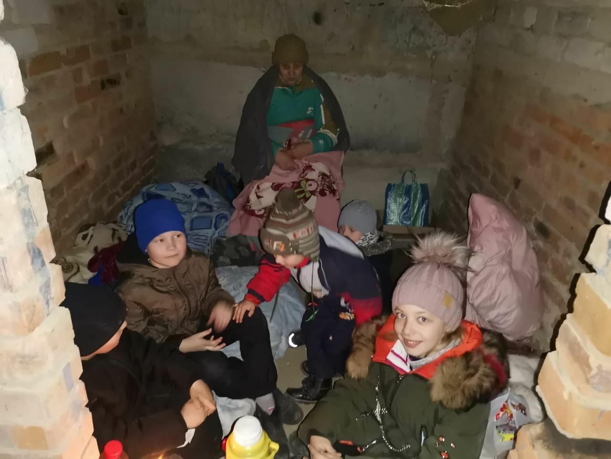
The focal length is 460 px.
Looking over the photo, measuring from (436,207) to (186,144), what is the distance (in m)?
2.19

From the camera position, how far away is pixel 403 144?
3787 millimetres

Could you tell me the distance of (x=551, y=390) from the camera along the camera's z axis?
1.16 m

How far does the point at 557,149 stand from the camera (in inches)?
85.5

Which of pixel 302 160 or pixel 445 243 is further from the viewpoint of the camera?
pixel 302 160

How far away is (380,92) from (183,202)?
1.75 meters

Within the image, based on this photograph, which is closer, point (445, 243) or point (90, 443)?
point (90, 443)

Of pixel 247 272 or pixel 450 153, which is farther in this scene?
pixel 450 153

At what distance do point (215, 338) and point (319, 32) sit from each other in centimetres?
246

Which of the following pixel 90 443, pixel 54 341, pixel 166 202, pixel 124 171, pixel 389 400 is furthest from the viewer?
pixel 124 171

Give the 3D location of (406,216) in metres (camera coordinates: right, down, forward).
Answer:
(0.82, -0.10, 3.70)

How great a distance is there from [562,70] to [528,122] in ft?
1.20

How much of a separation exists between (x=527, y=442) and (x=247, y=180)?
243cm

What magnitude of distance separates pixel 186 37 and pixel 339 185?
166 centimetres

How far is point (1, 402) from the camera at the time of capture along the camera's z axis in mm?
1019

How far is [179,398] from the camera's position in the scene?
5.47 ft

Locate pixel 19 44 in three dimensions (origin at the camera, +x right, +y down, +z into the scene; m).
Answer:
(-1.29, -0.84, 2.07)

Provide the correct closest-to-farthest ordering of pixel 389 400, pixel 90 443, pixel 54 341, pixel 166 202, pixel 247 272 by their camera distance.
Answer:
1. pixel 54 341
2. pixel 90 443
3. pixel 389 400
4. pixel 166 202
5. pixel 247 272

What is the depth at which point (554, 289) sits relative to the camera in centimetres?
216

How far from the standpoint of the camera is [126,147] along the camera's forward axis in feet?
10.9

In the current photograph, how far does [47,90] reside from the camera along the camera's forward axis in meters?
2.29

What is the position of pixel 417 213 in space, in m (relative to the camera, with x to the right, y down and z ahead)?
(0.91, -0.13, 3.69)

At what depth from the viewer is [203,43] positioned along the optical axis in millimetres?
3539
